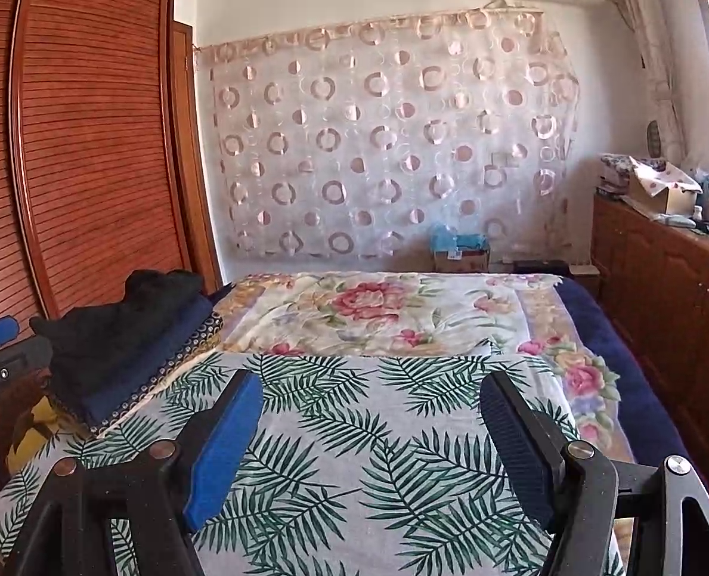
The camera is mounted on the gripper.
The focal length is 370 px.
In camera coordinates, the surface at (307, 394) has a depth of 47.9 cm.
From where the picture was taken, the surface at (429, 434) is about 38.8 cm away.
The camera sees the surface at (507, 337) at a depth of 104.0 cm.
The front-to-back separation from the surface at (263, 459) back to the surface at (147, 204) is 79.3 cm.
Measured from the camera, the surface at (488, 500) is 29.1 cm away.
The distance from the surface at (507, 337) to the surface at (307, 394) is 76.2 cm.
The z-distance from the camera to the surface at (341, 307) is 136.4 cm.
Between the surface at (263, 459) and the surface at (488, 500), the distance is 23.9 cm.
